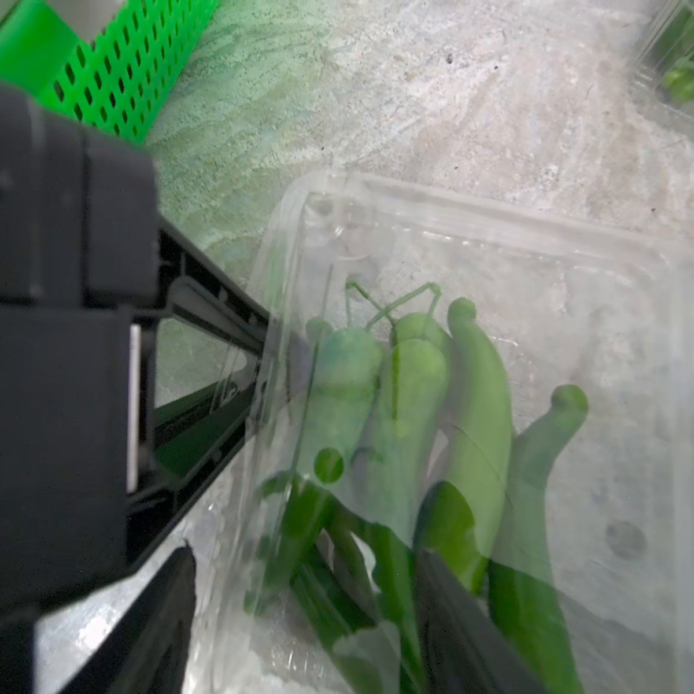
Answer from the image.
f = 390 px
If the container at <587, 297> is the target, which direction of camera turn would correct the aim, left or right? right
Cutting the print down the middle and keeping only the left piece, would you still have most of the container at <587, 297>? no
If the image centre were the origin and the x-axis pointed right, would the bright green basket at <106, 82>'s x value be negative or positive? negative
